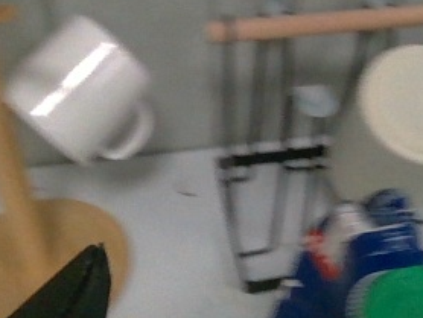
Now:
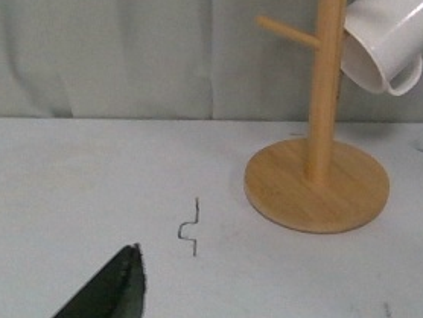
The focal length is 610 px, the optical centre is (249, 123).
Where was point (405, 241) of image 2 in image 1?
out of view
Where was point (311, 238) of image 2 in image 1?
out of view
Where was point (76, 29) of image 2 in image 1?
out of view
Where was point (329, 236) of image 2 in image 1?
out of view
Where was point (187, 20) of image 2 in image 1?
out of view
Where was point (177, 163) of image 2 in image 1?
out of view
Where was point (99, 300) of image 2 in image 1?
on the gripper
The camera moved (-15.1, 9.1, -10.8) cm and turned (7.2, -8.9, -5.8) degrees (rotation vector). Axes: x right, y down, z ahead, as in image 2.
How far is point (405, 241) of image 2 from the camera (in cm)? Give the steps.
Match in image 1: out of view, so can't triangulate
Depth: about 47.9 cm
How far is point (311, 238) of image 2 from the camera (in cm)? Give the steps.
Match in image 1: out of view, so can't triangulate
Depth: about 48.1 cm
